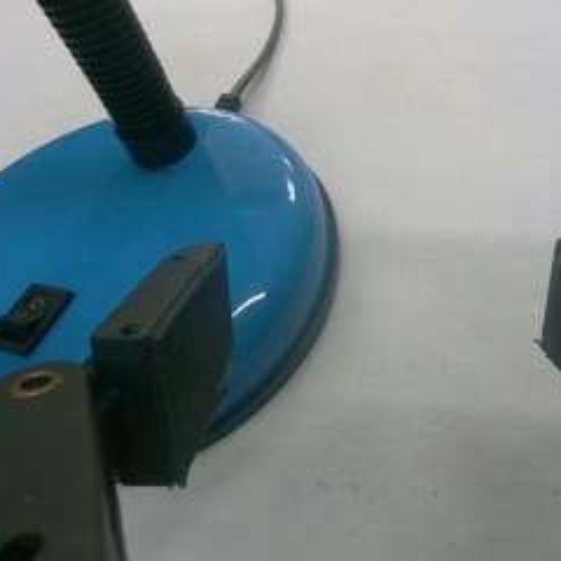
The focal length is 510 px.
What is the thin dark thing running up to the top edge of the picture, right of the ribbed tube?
A power cord
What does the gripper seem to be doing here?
Possibly reaching to operate a desk lamp
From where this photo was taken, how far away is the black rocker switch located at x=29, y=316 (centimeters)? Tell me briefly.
Its depth is about 13.7cm.
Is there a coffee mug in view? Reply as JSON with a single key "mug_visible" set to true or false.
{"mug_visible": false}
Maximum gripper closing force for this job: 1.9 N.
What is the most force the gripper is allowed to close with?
The gripper may close with at most 1.9 N of force.
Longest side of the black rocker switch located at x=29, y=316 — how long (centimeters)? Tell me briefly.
2.0cm end to end.
